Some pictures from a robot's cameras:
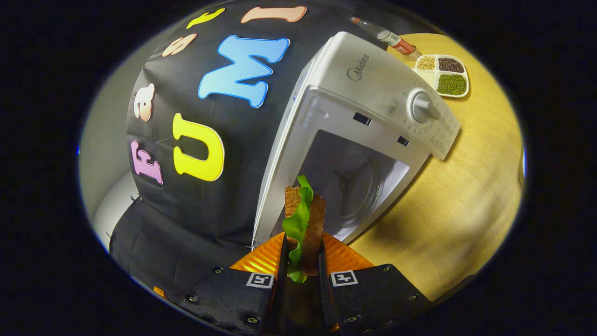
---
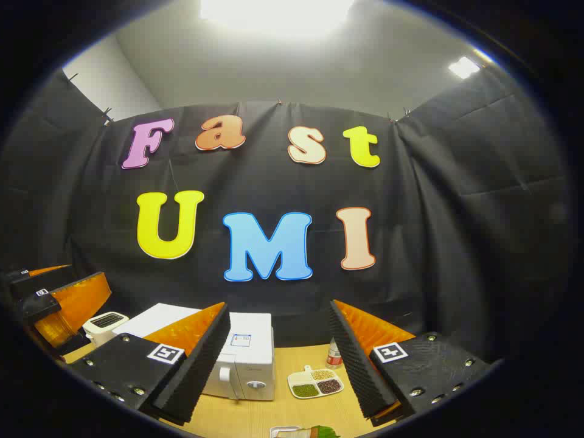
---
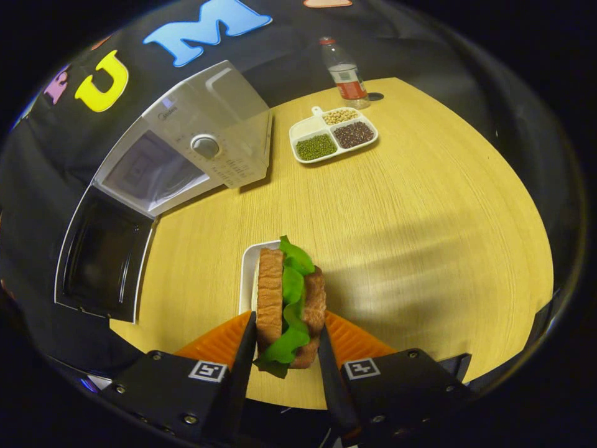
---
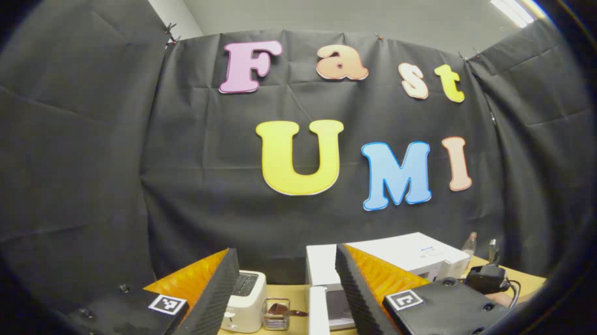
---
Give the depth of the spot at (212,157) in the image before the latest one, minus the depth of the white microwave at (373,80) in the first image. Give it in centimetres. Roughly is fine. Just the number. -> 18
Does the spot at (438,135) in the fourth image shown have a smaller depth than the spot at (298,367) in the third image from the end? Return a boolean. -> false
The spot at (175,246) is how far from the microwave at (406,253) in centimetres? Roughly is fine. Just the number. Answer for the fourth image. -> 84
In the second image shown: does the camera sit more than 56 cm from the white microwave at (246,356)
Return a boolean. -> false
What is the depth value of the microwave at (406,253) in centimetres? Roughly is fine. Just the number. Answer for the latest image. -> 52
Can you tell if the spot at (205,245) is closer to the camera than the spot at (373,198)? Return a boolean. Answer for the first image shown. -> false
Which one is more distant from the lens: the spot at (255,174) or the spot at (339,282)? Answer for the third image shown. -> spot at (255,174)
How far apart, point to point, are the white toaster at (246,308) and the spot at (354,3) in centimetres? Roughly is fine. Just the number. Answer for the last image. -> 273
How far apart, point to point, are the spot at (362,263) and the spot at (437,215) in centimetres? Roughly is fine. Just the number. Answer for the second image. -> 45
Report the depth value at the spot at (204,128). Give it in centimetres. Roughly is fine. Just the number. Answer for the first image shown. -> 47
